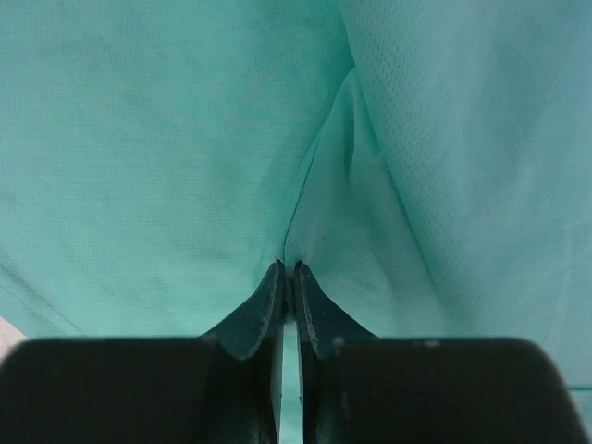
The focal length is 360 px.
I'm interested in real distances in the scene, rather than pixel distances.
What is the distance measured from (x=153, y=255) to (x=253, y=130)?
2.78 inches

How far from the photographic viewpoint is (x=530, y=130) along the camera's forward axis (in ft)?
0.459

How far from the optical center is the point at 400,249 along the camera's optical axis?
155 mm

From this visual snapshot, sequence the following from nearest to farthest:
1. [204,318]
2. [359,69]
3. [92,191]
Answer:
[359,69] < [92,191] < [204,318]

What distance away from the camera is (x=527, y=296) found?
163mm

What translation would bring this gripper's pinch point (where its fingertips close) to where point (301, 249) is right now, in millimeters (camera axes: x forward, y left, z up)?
(4, -5, 10)

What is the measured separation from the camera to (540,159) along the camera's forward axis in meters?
0.143

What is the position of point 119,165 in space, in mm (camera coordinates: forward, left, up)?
(145, 70, 23)

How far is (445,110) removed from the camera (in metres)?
0.130

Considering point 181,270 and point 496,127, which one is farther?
point 181,270

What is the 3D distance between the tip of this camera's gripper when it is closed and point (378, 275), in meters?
0.041

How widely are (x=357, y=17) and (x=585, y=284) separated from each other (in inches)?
6.01

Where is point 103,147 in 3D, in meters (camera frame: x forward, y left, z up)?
(0.142, 0.076, 0.030)

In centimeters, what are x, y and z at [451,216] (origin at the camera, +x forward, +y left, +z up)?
(14.4, -6.3, 0.2)

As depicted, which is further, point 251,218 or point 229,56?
point 251,218

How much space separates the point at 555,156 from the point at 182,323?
17.6 centimetres

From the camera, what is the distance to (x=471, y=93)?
131 mm

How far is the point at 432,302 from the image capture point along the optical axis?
0.163 metres

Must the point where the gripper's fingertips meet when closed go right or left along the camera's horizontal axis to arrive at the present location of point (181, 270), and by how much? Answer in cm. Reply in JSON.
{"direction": "left", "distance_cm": 4.9}

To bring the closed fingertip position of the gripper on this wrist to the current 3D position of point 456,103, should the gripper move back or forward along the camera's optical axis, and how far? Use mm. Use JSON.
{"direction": "back", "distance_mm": 18}

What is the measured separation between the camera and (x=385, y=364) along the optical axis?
33mm

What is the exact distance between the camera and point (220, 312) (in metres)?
0.171

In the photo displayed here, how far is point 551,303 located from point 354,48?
0.476 ft

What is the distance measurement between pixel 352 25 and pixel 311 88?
0.028m

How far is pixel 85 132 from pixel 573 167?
0.638 feet

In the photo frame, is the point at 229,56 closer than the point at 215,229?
Yes

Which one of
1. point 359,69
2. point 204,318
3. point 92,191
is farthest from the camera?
point 204,318
